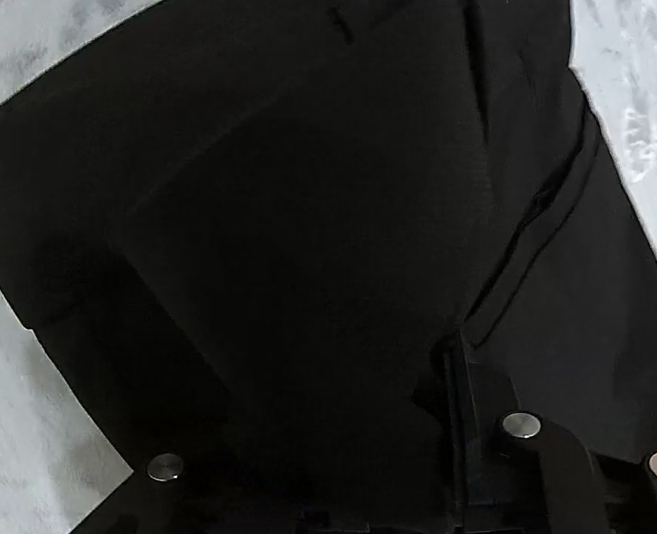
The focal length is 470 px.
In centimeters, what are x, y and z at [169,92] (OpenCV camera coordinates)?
(-3.8, -3.9, 10.0)

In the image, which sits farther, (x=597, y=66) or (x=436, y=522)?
(x=597, y=66)

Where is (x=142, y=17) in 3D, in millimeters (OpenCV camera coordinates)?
(-49, -59, 100)

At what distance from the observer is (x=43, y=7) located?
0.09 metres

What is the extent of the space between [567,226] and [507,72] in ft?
0.25

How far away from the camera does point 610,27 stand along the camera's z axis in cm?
26.8

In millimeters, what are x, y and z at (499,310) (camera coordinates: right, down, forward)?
(62, 17, 166)

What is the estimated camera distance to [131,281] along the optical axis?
0.10 m

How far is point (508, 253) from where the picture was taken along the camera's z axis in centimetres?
17.0

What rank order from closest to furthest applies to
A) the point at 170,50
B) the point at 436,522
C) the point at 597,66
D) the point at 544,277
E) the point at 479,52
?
the point at 436,522 → the point at 170,50 → the point at 479,52 → the point at 544,277 → the point at 597,66

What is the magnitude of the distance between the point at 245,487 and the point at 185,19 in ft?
0.34

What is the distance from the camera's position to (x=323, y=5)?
0.400 ft

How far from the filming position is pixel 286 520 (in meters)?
0.06

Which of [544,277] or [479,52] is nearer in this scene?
[479,52]

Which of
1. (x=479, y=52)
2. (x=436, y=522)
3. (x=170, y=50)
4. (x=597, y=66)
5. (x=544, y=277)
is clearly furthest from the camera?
(x=597, y=66)

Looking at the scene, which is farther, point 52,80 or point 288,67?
point 288,67

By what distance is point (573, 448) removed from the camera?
6.8 cm

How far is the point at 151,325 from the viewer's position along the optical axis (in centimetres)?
10.2

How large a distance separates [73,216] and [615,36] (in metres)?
0.36

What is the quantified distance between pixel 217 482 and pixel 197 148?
0.225 ft

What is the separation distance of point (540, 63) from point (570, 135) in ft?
0.14

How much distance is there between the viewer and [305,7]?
0.12 m

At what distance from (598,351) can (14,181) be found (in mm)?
245
